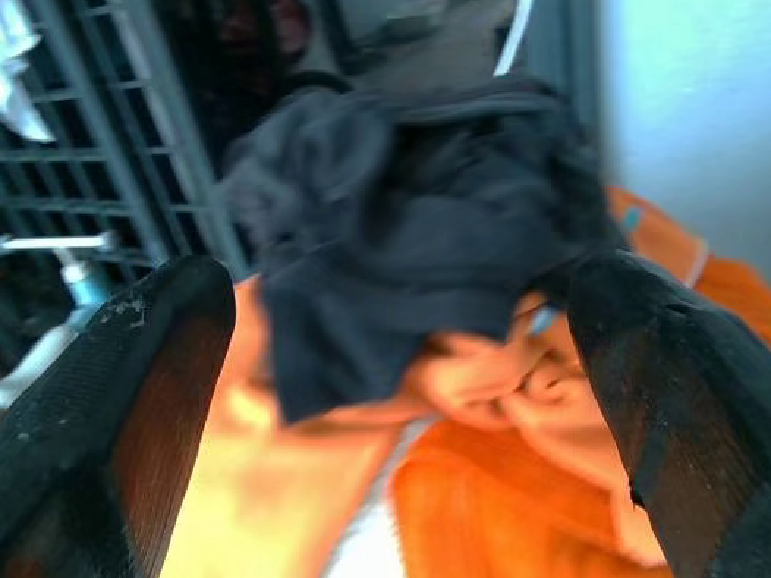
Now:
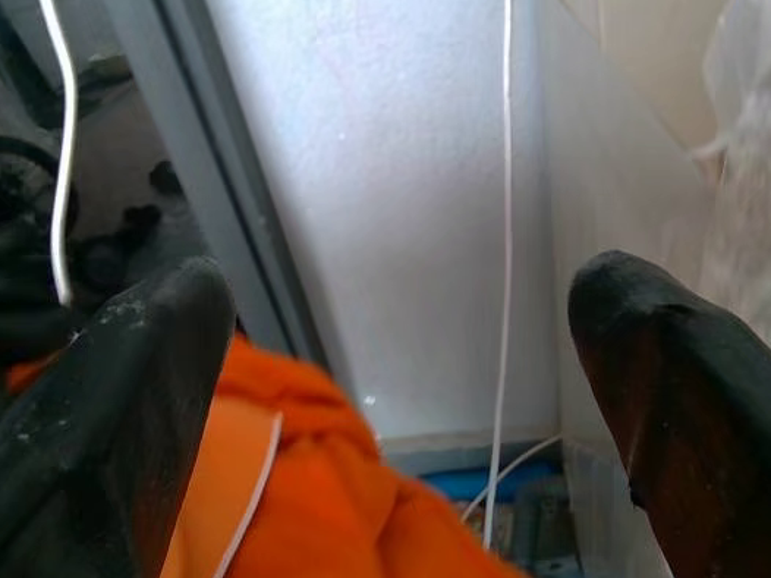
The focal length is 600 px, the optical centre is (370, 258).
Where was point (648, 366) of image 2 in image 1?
on the gripper
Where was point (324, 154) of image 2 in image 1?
[663, 105]
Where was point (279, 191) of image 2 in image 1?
[607, 134]
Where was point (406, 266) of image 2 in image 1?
[713, 228]
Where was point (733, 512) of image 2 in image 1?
on the gripper
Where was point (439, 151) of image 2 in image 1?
out of view
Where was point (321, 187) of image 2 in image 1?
[650, 136]
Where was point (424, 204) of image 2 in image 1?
[753, 168]
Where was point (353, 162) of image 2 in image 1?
[691, 116]
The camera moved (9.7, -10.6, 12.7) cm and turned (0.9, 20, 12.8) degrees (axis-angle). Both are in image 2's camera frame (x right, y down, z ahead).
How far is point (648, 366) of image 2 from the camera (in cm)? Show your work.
In image 1: it moves with the camera, so can't triangulate
Depth by eye ≈ 7.7 cm
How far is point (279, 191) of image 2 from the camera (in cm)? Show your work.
In image 1: (607, 134)
Lens distortion: small
With the camera's turn undone = (607, 134) rotated by (-0.9, -20, -12.8) degrees = (358, 128)
Disparity in x = 358 - 279 = 79 px
Pixels from centre = 358 - 370 = -12 px
Depth = (focal length * move right - pixels from centre * move ahead) / disparity = (600 * 9.7 - (-12) * 12.7) / 79 = (5820 - (-152.4)) / 79 = 5972.4 / 79 = 75.6 cm
